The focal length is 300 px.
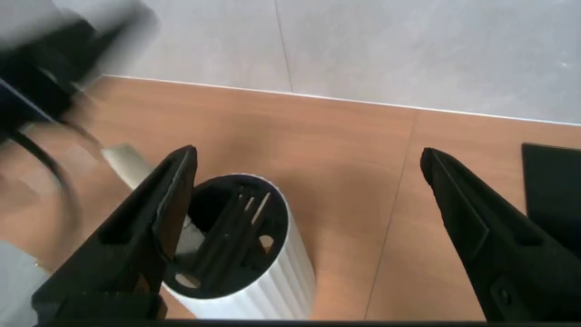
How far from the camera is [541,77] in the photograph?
527 millimetres

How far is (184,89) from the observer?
96.6 cm

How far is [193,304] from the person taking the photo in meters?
0.280

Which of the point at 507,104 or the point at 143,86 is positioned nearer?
the point at 507,104

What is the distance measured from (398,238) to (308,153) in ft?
0.887

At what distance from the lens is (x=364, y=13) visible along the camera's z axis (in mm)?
563

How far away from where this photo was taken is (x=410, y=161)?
602 mm

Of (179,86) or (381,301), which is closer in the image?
(381,301)

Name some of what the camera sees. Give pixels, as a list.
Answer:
- white holder [271,272]

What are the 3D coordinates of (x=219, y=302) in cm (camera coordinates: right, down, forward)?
(-6.5, 13.2, 27.6)

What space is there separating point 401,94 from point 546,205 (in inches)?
13.05

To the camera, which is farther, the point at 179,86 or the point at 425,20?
the point at 179,86

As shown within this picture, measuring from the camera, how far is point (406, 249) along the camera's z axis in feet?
1.572

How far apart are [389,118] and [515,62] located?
242mm

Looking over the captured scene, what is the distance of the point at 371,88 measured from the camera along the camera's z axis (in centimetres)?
67.6

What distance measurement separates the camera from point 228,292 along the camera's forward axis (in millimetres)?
276

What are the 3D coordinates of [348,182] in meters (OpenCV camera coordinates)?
(0.119, 0.041, 0.595)

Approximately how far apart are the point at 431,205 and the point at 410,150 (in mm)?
140
